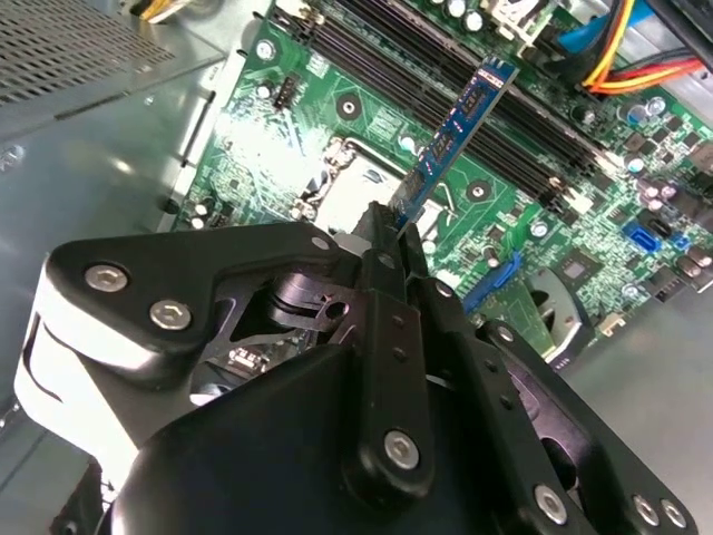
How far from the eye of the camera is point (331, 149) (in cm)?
21.0

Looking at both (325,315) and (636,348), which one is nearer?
(325,315)

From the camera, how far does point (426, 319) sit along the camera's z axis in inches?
4.66

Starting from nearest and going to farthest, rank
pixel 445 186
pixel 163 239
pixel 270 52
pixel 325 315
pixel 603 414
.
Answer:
pixel 163 239, pixel 325 315, pixel 270 52, pixel 445 186, pixel 603 414

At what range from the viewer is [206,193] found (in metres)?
0.230

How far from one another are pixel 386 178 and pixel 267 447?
167mm

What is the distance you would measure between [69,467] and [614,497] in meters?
0.201

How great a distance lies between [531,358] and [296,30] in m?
0.159

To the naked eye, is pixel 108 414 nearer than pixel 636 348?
Yes

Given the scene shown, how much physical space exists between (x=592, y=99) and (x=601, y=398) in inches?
6.31

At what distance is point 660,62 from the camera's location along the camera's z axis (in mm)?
149

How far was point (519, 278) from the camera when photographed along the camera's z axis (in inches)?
8.88

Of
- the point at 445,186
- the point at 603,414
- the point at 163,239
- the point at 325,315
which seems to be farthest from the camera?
the point at 603,414

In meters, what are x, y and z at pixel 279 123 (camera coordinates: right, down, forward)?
(-0.036, -0.067, 0.208)

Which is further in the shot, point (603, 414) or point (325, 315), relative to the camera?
point (603, 414)

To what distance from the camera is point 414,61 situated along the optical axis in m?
0.189

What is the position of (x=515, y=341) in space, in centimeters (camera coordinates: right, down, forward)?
(4.4, 2.1, 12.2)

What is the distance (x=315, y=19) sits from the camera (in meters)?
0.182

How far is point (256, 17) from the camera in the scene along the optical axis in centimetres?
19.4

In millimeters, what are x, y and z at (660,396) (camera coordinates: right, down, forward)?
(151, 65, 216)

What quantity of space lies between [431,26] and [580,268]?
0.146 meters

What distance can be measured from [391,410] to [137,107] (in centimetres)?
12.1

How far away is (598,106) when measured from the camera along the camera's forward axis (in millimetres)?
193
